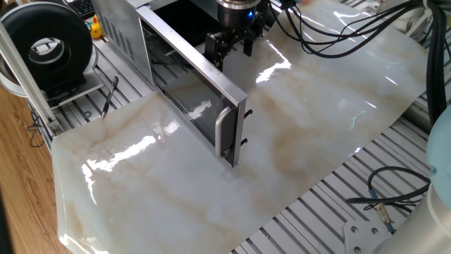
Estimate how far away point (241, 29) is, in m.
0.671
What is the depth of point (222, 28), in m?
0.644
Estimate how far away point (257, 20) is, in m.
0.695
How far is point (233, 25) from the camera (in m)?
0.624
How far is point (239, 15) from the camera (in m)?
0.608
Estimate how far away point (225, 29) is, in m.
0.641
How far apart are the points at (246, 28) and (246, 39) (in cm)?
6.7
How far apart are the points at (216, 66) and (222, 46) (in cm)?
4.7
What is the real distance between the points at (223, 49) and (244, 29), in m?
0.059
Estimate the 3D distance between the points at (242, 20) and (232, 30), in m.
0.040
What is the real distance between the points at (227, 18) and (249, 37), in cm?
9.3
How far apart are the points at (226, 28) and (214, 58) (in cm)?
6.4
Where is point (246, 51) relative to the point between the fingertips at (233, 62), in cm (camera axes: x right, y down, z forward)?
3.1, -2.7, 1.2
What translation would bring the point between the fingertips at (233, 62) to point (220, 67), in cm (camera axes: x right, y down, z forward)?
-3.0, 1.8, -3.7
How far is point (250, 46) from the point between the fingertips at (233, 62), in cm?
5.2
